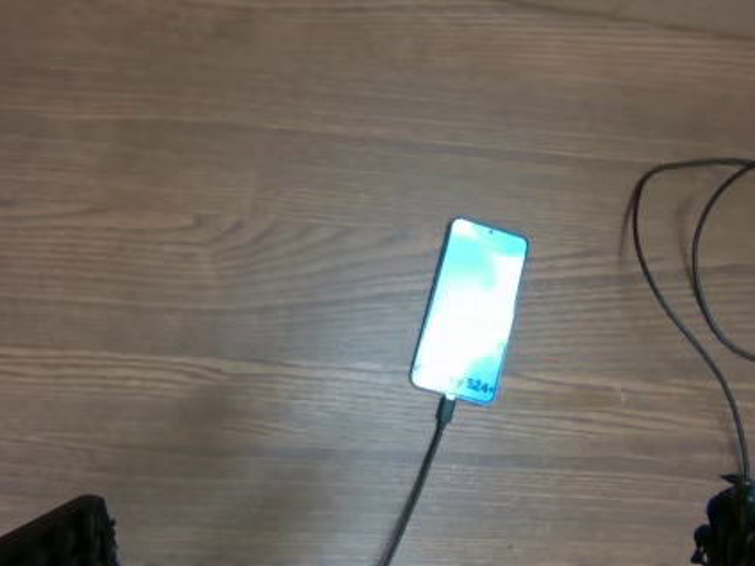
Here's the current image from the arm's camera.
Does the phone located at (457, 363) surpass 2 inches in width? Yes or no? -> Yes.
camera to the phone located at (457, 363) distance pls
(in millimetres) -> Around 505 millimetres.
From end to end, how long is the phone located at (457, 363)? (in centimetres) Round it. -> 16 centimetres end to end.
